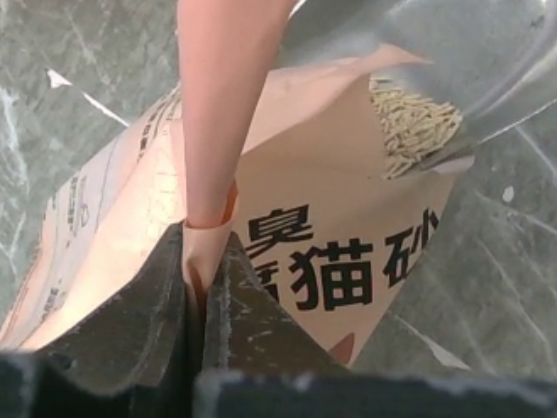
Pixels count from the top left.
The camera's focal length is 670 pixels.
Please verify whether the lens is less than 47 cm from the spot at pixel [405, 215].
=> yes
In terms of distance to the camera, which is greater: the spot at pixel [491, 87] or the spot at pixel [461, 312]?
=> spot at pixel [461, 312]
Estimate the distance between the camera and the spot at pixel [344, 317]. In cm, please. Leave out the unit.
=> 22.8
